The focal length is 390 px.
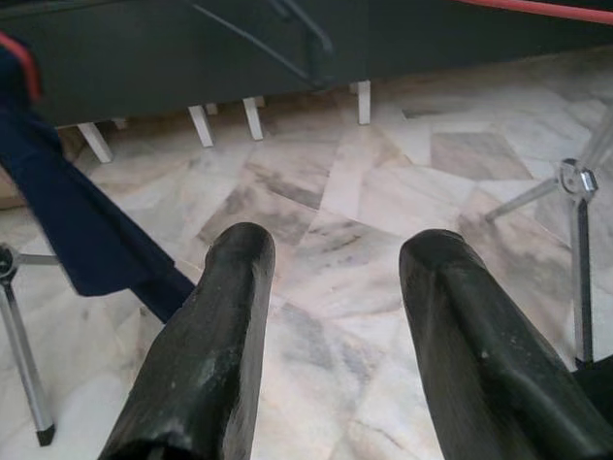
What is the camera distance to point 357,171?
1.206 m

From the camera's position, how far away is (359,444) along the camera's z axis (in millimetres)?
692

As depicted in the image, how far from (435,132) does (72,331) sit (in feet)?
3.947

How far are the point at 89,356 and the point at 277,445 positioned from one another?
0.489 metres

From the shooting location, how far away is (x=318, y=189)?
1.168 metres

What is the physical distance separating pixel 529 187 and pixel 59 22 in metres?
1.330

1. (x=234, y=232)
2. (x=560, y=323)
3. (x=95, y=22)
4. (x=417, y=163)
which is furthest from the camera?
(x=417, y=163)

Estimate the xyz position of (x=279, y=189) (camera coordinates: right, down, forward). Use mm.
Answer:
(-82, -121, 1188)

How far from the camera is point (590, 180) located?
649 mm

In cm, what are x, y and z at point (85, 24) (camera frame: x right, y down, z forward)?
(-57.2, -53.3, 100.2)

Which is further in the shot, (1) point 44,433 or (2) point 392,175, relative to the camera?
(2) point 392,175

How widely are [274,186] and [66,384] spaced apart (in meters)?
0.732

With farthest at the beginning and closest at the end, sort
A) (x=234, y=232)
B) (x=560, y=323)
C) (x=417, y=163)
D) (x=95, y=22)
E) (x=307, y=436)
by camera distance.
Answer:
(x=417, y=163) → (x=95, y=22) → (x=560, y=323) → (x=307, y=436) → (x=234, y=232)

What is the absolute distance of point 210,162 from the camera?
1322 mm

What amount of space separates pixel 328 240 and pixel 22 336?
696 millimetres

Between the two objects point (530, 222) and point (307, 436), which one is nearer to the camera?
point (307, 436)

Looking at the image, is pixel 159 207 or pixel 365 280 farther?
pixel 159 207

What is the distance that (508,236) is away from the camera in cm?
97.1

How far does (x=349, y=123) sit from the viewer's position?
138.2cm

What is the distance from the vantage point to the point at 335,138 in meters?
1.331

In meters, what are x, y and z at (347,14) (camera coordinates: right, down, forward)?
(0.110, -0.573, 1.030)

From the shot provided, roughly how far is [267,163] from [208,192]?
0.216m

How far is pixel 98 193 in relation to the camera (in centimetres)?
46.3
